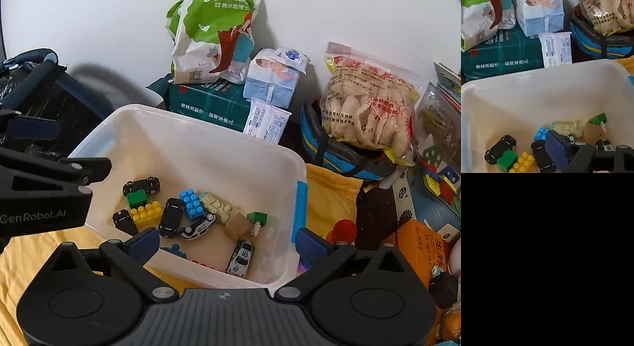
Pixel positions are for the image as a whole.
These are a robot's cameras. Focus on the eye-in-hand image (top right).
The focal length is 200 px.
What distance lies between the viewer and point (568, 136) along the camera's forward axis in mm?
363

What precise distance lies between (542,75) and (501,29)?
0.27 m

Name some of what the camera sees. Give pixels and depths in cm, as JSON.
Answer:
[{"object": "yellow brick", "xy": [521, 165], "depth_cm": 31.5}, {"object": "green brick", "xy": [508, 160], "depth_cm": 30.9}, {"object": "tissue pack", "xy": [541, 10], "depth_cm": 44.2}, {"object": "teal box", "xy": [502, 60], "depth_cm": 48.0}]

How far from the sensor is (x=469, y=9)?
1.301 feet

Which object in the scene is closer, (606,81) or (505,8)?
(606,81)

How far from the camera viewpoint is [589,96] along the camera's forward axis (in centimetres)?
36.2

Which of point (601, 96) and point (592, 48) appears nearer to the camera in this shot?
point (601, 96)

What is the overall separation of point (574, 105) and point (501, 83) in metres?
0.15

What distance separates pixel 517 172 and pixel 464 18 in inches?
13.48

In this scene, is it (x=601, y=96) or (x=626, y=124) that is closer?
(x=626, y=124)

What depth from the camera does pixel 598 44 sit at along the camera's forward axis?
1.608ft

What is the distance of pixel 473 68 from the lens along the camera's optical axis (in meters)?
0.48

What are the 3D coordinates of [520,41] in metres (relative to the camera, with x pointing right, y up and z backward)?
(-0.065, 0.110, -0.472)

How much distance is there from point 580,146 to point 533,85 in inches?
8.49

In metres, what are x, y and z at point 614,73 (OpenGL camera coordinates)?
(0.117, 0.022, -0.325)

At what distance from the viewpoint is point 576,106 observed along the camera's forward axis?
0.37m

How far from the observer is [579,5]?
0.52 meters

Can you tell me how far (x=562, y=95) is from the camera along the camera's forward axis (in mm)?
345
